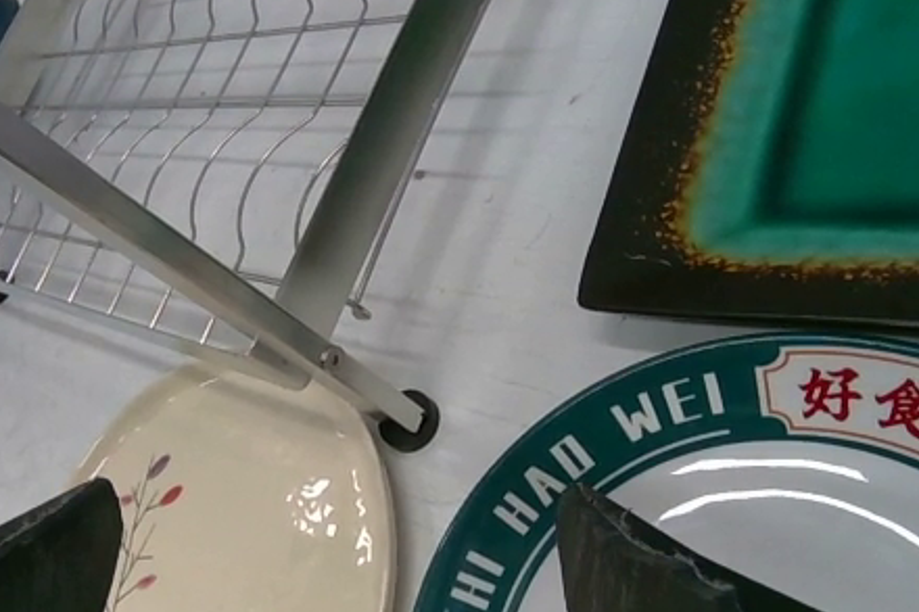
Sideways move to line up with the white lettered plate located at x=857, y=473, please.
right by 5.3 in
would 0.84 in of forward travel leave the gripper short of the white lettered plate located at x=857, y=473
yep
Is the teal plate located at x=828, y=159 within a radius of 5.2 in around the gripper fingertips?
nope
